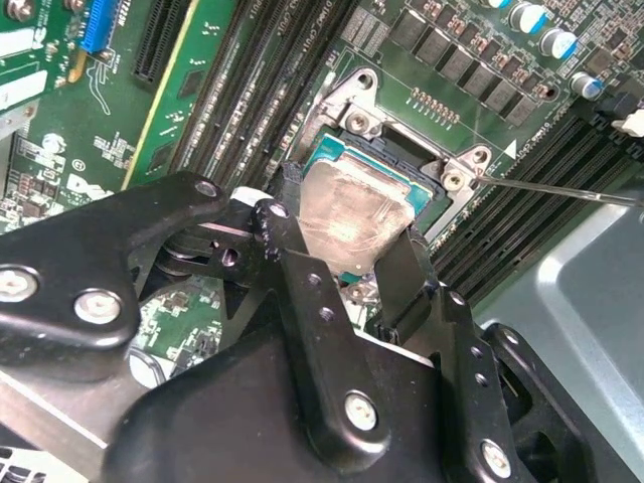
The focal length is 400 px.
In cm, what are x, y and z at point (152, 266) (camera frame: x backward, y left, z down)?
(-9.7, 4.1, 0.6)

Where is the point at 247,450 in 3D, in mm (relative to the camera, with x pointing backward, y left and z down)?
(-54, 10, 29)

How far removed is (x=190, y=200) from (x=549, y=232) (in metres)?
0.16

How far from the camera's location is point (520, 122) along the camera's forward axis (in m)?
0.15

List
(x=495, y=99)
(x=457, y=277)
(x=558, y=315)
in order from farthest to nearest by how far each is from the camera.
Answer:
(x=457, y=277), (x=558, y=315), (x=495, y=99)

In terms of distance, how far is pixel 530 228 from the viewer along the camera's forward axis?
17.9 centimetres

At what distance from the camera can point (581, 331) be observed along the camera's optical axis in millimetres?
162

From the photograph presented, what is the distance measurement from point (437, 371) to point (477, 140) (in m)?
0.10

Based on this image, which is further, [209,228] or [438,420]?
[209,228]

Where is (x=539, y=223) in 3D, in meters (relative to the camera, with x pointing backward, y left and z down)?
(-0.178, -0.098, -0.007)

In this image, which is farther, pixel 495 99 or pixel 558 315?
pixel 558 315

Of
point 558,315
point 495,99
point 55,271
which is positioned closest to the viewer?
point 55,271

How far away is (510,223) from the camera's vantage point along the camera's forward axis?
178 millimetres

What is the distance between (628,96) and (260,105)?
0.13 meters

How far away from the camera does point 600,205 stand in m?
0.17

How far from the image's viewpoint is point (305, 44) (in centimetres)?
13.6

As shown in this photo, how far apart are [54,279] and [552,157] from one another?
171 millimetres

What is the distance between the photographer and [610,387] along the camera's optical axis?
0.14 meters

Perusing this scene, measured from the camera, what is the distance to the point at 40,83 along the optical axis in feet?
0.38

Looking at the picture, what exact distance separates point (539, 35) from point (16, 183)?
21.2cm

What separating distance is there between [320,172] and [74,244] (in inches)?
3.21

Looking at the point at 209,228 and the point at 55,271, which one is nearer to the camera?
the point at 55,271

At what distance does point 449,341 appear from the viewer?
0.10 metres
